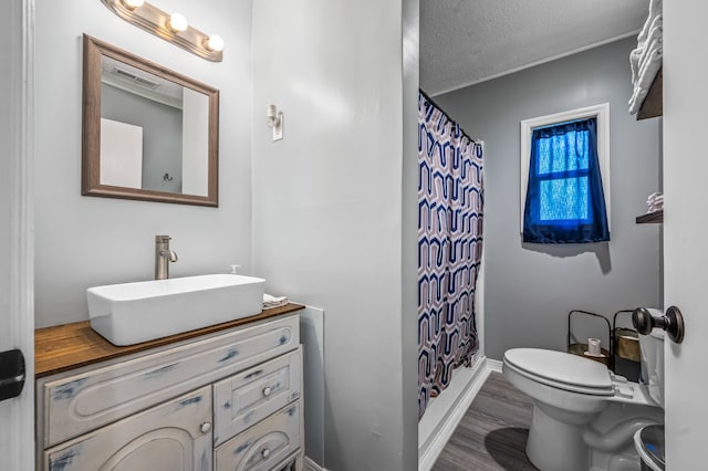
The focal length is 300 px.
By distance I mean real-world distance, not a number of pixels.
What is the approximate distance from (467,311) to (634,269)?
1.12 meters

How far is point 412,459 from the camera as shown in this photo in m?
1.24

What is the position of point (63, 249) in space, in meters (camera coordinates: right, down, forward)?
(-1.09, 0.05, 1.13)

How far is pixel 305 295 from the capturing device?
4.84 feet

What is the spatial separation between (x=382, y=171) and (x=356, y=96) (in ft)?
1.18

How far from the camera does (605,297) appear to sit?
213 centimetres

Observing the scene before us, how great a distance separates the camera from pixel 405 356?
119cm

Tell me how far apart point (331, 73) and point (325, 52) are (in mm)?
115

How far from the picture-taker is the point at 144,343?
90cm

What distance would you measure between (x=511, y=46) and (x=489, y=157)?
2.70 ft

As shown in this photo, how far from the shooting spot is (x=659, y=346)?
4.23ft

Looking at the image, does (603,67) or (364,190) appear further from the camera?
(603,67)

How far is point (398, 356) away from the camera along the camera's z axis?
1.18 meters

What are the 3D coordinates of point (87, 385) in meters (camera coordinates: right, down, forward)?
(-0.70, 0.39, 0.79)

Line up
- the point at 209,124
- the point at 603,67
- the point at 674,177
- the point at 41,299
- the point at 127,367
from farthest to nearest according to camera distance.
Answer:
the point at 603,67
the point at 209,124
the point at 41,299
the point at 127,367
the point at 674,177

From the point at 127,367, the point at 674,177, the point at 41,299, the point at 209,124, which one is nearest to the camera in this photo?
the point at 674,177

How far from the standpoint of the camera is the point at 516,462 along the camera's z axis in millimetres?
1565

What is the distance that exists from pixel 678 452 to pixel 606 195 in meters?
2.11

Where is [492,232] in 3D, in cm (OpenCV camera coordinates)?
(122, -2, 264)

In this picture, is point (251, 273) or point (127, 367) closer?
point (127, 367)

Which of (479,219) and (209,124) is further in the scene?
(479,219)

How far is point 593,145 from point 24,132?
2.85m

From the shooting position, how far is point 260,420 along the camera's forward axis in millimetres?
1151
